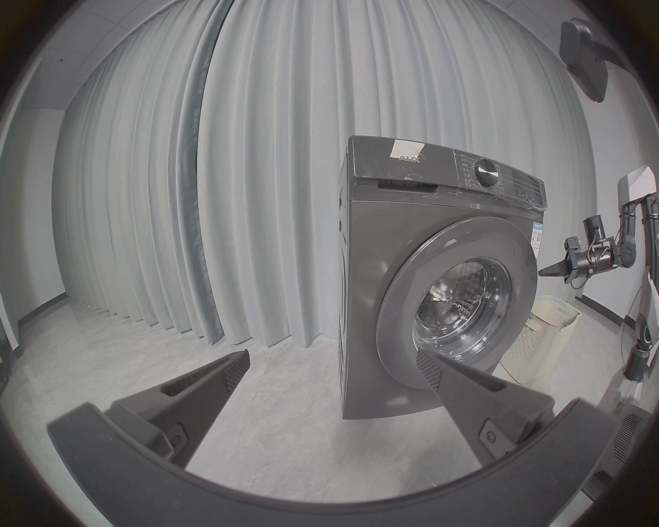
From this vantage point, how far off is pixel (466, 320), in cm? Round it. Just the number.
48
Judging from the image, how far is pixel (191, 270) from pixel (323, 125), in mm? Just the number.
916
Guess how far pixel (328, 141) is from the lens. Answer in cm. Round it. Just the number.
67
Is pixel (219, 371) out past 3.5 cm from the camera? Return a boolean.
True
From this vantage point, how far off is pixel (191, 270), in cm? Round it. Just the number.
74
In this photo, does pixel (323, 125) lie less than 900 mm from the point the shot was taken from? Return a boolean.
True
